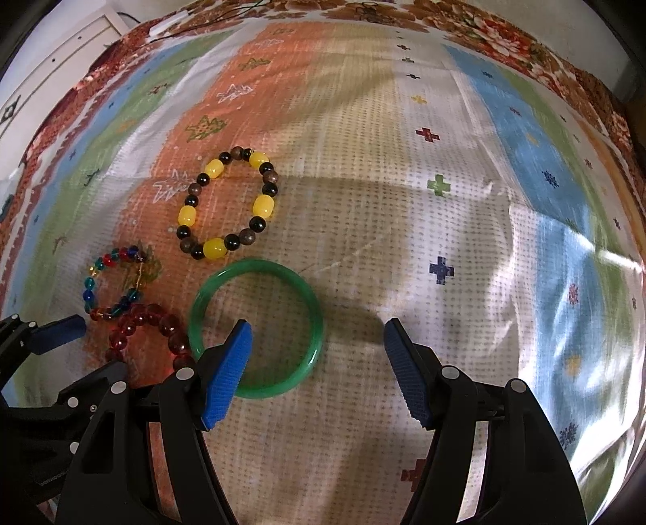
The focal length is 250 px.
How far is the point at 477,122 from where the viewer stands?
17.6 centimetres

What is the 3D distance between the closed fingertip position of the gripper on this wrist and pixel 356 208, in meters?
0.073

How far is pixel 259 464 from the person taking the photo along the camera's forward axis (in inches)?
3.70

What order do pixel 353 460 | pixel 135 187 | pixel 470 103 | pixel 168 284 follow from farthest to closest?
pixel 470 103
pixel 135 187
pixel 168 284
pixel 353 460

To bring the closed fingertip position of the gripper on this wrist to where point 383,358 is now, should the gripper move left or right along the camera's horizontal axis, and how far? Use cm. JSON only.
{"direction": "right", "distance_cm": 2.9}

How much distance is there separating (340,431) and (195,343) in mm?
87

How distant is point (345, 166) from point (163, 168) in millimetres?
149

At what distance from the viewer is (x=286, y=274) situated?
4.99 inches

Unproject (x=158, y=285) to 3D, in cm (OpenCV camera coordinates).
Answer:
(-10.2, 1.3, 13.1)

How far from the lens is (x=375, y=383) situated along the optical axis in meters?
0.109

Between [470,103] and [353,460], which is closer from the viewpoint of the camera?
[353,460]

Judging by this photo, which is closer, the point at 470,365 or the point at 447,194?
the point at 470,365

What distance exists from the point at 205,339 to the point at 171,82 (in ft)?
1.123

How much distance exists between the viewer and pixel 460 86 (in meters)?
0.203

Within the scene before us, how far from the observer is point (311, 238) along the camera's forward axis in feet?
0.449

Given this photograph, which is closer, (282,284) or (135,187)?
(282,284)

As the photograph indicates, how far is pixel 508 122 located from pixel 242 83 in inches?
11.64

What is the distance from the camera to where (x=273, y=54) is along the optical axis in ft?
0.754

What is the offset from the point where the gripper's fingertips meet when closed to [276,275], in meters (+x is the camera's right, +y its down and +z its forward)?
(-0.025, -0.031, 0.001)

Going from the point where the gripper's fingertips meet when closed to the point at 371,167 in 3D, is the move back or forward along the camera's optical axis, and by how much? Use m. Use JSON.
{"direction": "forward", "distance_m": 0.022}

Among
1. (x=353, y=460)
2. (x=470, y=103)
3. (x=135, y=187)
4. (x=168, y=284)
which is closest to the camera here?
(x=353, y=460)

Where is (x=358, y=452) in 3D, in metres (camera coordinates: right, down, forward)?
(0.018, 0.093, 0.096)

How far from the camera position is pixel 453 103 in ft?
0.611

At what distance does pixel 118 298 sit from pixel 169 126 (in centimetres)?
17.3

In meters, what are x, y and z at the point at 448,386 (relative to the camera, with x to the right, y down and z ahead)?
(0.041, 0.039, 0.066)

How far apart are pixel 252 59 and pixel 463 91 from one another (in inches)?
10.25

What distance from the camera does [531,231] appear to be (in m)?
0.129
